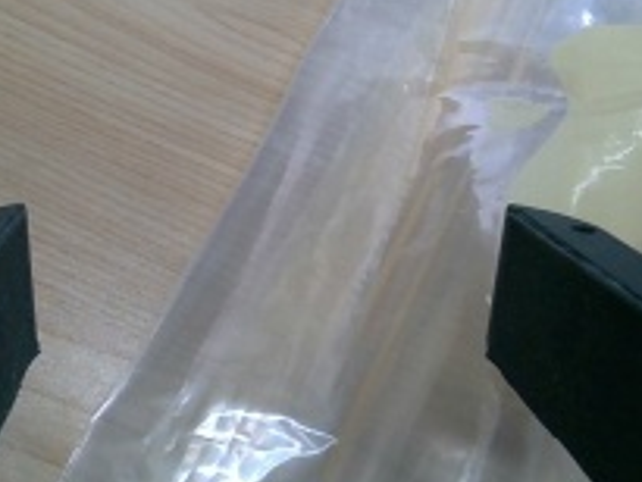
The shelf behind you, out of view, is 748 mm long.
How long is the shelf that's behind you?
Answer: The shelf behind me is 748 mm long.
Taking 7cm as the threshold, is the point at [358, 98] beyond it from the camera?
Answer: Yes.
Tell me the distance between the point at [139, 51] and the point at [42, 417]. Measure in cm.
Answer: 9.8
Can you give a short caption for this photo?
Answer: Clear bag between dark gripper fingers
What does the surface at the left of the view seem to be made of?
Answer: It seems to be made of wood, or something with a wood-grain finish.
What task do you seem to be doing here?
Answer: Possibly picking up a bag
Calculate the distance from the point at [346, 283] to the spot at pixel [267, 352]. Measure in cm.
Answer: 2.3
